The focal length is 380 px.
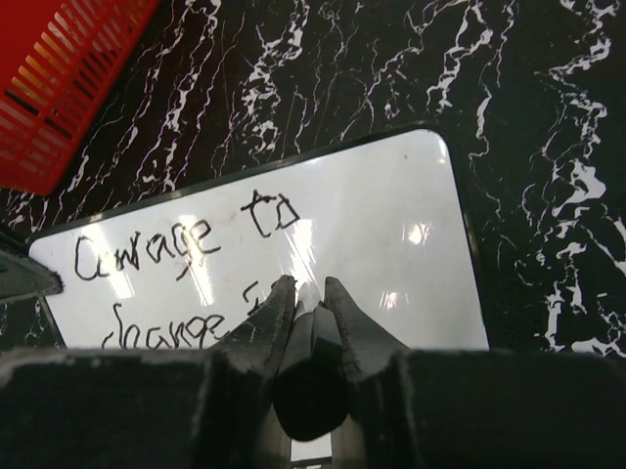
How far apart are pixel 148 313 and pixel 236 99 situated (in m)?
0.295

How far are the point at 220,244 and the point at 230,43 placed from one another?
0.370 meters

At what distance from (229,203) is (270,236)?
3.3cm

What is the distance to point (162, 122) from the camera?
47.5 cm

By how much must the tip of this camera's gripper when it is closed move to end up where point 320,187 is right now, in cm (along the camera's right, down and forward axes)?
(0.4, -5.0, 7.8)

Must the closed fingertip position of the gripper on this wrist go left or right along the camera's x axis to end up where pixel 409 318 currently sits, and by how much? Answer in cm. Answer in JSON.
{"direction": "right", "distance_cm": 5.9}

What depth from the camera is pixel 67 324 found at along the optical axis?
0.897 ft

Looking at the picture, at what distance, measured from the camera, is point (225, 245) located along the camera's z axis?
243mm

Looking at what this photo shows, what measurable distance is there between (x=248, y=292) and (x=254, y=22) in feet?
1.352

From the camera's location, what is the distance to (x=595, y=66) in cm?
36.0

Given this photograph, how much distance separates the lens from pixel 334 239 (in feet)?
0.761

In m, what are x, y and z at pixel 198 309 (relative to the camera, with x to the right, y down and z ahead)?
(-0.080, 0.047, 0.256)

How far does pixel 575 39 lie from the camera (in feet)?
1.233

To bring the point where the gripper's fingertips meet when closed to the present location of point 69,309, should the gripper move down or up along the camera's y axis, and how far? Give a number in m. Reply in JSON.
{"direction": "down", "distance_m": 0.031}

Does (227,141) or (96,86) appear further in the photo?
(96,86)

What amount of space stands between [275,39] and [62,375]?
1.712 feet

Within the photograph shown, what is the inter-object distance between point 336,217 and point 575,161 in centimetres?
24.3

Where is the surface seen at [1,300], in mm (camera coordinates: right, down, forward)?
(-218, 43, 261)

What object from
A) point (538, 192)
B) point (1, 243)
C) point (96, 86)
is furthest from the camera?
point (96, 86)

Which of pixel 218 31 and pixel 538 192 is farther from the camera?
pixel 218 31

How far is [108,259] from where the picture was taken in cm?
25.7

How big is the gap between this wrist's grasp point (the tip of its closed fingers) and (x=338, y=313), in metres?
0.033

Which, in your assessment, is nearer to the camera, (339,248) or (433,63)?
(339,248)

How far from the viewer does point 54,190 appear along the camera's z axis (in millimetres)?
472

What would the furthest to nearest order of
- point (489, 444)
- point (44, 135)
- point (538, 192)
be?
point (44, 135) > point (538, 192) > point (489, 444)

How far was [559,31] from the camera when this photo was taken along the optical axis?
0.384m

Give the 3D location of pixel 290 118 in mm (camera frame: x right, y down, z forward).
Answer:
(-30, -134, 427)
